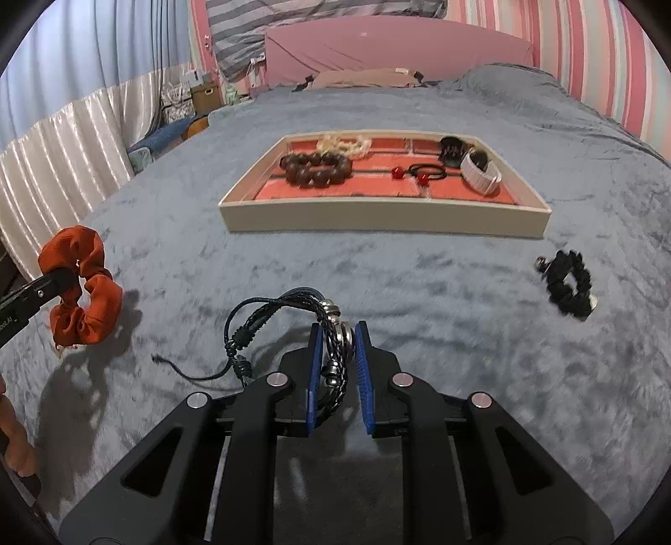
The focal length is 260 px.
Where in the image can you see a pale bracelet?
(344, 145)

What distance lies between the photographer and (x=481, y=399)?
0.062 metres

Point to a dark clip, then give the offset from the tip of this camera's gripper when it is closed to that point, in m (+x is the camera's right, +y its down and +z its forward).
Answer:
[453,151], offset (0.168, -0.202, 0.189)

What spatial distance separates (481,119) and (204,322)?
0.853 meters

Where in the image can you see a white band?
[477,174]

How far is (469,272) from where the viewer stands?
184mm

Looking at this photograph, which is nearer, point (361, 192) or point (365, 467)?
point (365, 467)

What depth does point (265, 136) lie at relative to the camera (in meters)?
0.544

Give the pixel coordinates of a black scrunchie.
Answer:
(568,285)

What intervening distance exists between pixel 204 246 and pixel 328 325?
0.629ft

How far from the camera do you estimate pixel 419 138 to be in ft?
1.224

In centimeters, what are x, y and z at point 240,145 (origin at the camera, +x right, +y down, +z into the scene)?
(-21.8, -27.9, 52.1)

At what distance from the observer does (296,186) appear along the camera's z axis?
316 mm

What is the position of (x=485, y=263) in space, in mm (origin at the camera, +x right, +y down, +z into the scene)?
(124, -3, 189)

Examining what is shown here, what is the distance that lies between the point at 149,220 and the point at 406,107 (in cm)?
74.1

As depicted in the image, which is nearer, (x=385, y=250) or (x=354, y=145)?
(x=385, y=250)

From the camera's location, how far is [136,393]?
131mm

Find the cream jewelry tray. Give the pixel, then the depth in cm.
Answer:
[378,218], 21.9 cm

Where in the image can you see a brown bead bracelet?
[317, 168]

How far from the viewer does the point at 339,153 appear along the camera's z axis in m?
0.356

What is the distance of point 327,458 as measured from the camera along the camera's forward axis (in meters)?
0.106

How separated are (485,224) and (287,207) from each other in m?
0.181

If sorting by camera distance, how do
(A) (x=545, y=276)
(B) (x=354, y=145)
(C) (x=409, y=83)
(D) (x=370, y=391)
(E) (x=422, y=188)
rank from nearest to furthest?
(D) (x=370, y=391) → (A) (x=545, y=276) → (E) (x=422, y=188) → (B) (x=354, y=145) → (C) (x=409, y=83)
